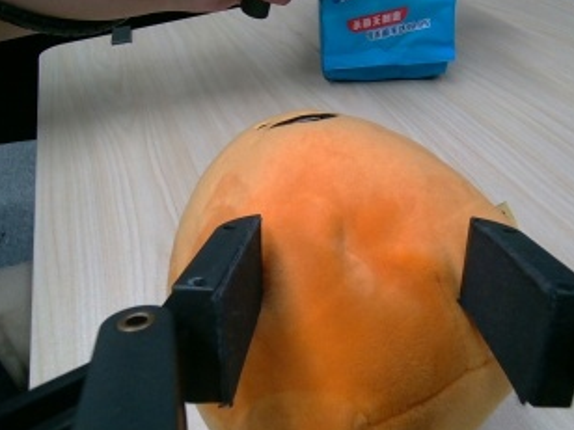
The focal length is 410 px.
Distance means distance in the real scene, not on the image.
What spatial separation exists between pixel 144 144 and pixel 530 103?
1.002 feet

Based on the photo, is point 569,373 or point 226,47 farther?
point 226,47

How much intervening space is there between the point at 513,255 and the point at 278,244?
0.05 metres

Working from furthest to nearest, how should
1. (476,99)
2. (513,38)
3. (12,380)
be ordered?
(513,38)
(476,99)
(12,380)

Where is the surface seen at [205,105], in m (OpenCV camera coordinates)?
(-0.068, -0.093, 0.350)

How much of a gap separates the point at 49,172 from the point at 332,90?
227 millimetres

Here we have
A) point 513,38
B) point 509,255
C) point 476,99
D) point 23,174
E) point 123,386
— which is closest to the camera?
point 123,386

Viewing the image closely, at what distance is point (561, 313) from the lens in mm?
62

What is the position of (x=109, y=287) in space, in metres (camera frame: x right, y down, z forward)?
(-0.095, 0.039, 0.226)

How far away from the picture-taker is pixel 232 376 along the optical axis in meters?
0.07

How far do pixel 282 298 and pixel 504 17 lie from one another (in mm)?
477

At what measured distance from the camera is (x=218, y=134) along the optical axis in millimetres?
318

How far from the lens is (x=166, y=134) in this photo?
324 millimetres

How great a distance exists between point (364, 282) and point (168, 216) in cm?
19.3

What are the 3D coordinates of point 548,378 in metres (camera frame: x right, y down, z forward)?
(0.046, 0.029, 0.066)

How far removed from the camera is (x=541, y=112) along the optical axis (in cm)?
30.0

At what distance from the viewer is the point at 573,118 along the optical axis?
0.29 meters

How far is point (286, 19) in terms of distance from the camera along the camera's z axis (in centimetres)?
46.9

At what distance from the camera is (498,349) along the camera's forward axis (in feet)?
0.26

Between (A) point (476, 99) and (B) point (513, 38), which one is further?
(B) point (513, 38)

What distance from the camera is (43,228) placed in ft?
0.86

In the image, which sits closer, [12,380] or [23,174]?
[12,380]

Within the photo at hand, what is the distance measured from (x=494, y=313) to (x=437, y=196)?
0.114 ft
